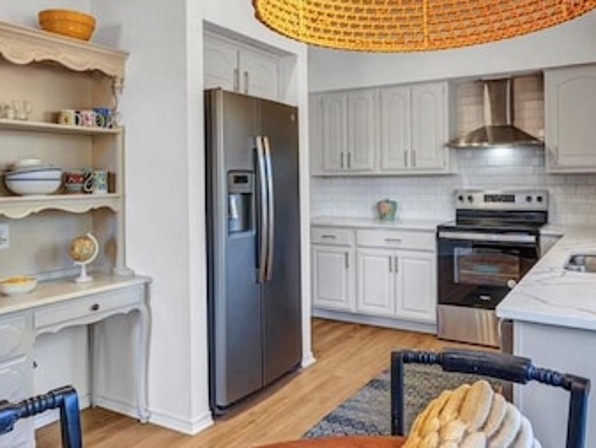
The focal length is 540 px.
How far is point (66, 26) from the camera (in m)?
2.77
